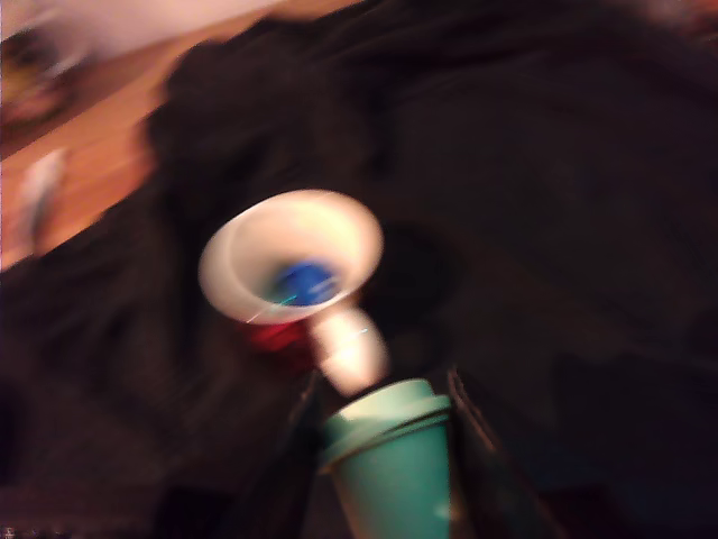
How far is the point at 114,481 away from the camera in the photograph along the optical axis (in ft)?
0.873

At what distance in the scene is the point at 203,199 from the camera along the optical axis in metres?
0.372

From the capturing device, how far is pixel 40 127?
46.1 centimetres

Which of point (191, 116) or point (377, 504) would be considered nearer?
point (377, 504)

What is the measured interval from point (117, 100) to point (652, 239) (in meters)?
0.464

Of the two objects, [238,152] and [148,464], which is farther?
[238,152]

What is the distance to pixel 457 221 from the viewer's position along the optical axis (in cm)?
36.0

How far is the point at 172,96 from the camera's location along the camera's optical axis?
429mm

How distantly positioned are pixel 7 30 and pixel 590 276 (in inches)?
20.00

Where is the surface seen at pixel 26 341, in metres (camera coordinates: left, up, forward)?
(0.206, -0.045, 0.319)

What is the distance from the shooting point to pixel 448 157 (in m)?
0.397

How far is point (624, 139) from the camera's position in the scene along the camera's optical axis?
401mm

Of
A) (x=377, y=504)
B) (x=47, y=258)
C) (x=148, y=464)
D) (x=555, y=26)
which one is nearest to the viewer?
(x=377, y=504)

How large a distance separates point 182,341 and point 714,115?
44.1 cm

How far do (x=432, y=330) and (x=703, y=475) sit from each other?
15.3cm

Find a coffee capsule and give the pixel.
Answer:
(394, 454)

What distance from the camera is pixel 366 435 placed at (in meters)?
0.092

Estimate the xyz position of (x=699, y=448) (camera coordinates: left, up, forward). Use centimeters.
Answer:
(-17.5, -9.2, 26.2)
